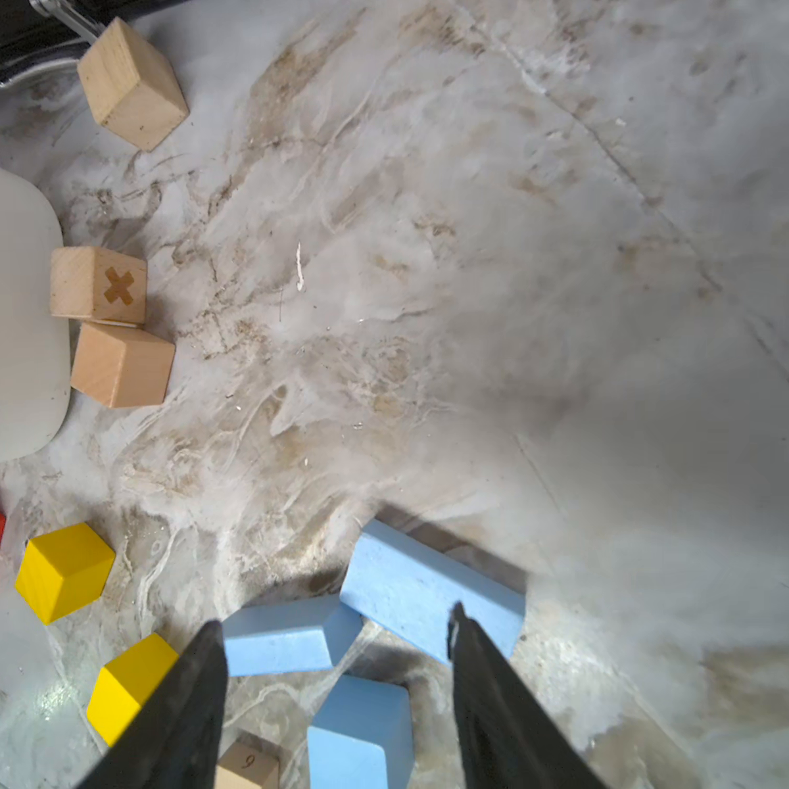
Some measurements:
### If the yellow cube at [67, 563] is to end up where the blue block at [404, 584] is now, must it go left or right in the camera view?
right

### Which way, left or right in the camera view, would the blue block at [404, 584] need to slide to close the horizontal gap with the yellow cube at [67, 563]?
left

